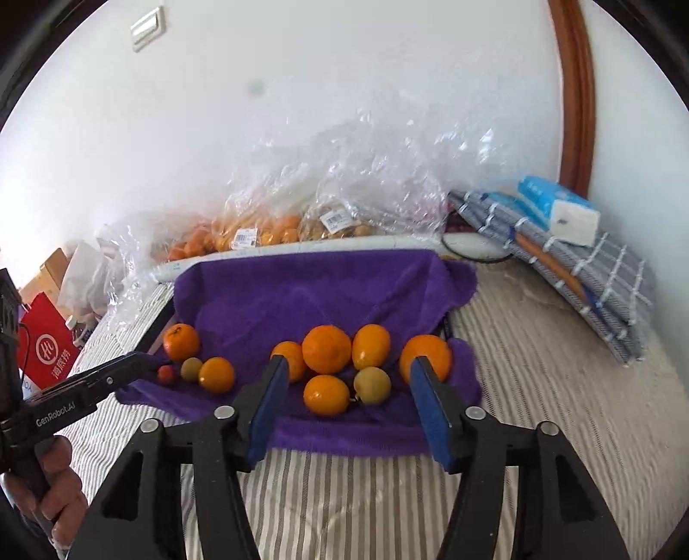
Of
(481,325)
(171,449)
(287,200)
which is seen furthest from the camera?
(287,200)

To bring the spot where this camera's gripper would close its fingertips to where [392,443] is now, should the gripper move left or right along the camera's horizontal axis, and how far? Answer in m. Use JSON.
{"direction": "right", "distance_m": 0.027}

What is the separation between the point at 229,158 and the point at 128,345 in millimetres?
360

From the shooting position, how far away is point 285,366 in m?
0.106

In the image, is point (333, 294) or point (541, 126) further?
point (541, 126)

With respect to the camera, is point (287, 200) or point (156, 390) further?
point (287, 200)

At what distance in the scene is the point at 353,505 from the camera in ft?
0.446

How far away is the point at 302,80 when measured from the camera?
1.056 ft

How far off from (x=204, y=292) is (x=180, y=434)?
306mm

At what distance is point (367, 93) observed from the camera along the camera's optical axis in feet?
1.104

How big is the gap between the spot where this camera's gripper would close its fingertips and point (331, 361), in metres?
0.075

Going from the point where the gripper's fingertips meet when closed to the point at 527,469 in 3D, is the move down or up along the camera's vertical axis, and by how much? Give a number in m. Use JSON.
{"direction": "down", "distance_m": 0.018}

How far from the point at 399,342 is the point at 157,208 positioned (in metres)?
0.576

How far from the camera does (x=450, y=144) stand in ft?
0.989

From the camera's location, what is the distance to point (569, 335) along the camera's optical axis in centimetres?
20.3

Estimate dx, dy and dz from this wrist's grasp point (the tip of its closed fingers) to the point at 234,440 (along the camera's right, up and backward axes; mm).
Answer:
(-35, -8, 64)

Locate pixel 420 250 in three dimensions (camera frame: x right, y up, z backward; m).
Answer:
(0.080, 0.047, -0.285)

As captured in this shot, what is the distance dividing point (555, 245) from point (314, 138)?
37.8 centimetres

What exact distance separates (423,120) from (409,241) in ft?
0.593

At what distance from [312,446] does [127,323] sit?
38.3cm

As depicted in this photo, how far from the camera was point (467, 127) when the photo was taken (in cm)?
35.7

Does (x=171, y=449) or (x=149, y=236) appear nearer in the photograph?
(x=171, y=449)

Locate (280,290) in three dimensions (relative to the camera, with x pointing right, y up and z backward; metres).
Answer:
(-0.083, 0.003, -0.314)

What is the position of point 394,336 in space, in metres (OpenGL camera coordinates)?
(0.042, -0.039, -0.236)

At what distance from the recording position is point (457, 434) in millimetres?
69

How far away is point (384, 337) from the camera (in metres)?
0.212

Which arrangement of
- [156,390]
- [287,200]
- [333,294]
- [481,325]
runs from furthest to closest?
[287,200] > [333,294] > [481,325] > [156,390]
